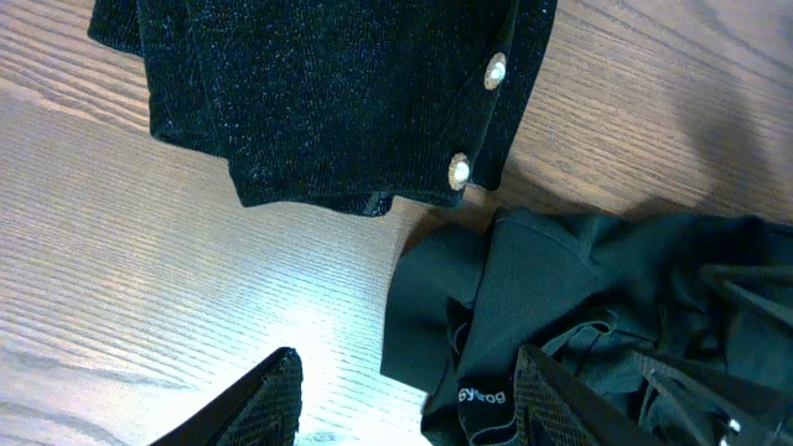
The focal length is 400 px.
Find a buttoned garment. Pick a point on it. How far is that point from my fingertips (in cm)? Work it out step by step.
Where the fingertips would meet: pixel (395, 366), depth: about 9.5 cm
Buttoned garment: pixel (321, 100), depth: about 27.3 cm
Ahead = object depth - fingertip depth = 27.3 - 9.5 = 17.8 cm
Right of the fingertips: about -5.2 cm
Down from the fingertips: about -11.7 cm
Total distance = sqrt(ahead^2 + right^2 + down^2) = sqrt(17.8^2 + (-5.2)^2 + (-11.7)^2) = 21.9 cm
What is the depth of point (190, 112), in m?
0.265
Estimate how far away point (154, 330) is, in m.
0.317
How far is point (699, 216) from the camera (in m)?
0.320
